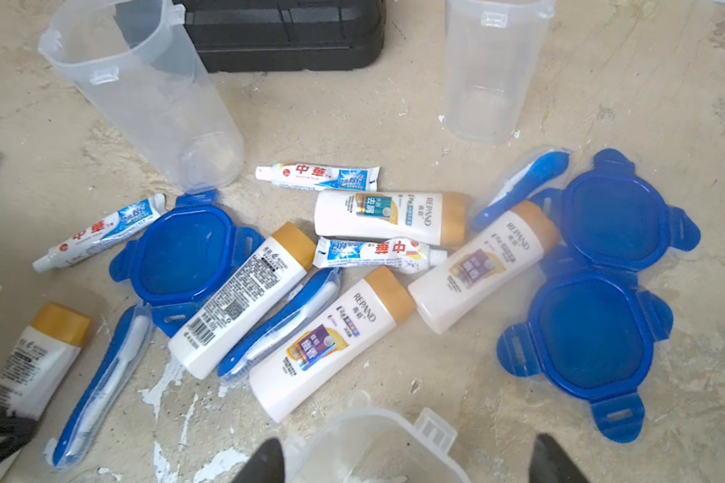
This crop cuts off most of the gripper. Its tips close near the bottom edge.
Is it a move to the right to line the TCP up with the white bottle located at x=519, y=237? Write 1 for yes and 0 for no.
=> 1
How much approach distance remains between the fingertips and the white bottle located at x=519, y=237?
=> about 21.3 cm
